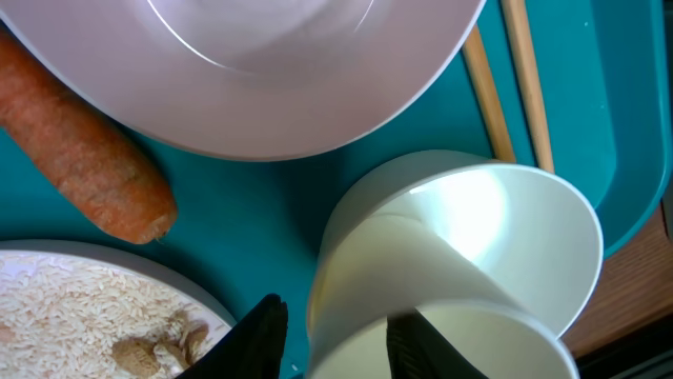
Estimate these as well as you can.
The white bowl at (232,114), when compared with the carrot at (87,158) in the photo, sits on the right.
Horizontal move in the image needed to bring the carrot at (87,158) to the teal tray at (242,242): right.
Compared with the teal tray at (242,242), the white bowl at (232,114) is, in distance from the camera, closer.
